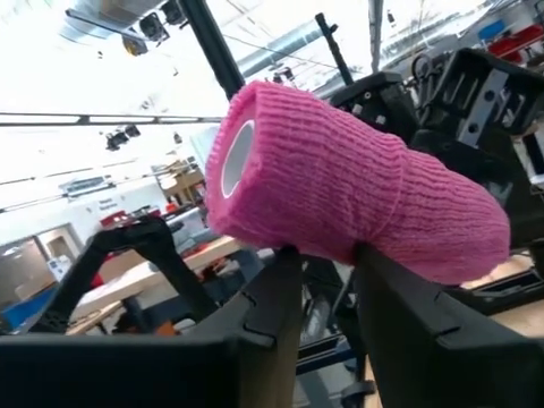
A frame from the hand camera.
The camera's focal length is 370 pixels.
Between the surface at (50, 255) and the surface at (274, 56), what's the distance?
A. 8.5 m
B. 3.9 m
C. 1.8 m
B.
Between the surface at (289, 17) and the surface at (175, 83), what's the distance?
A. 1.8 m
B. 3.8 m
A.
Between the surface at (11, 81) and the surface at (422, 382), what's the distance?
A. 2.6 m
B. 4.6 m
B.
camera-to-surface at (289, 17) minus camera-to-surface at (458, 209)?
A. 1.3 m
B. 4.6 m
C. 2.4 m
B.
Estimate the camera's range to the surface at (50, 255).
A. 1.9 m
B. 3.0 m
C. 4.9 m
C.
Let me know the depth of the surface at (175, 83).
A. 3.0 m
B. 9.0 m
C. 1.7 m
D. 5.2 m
D.
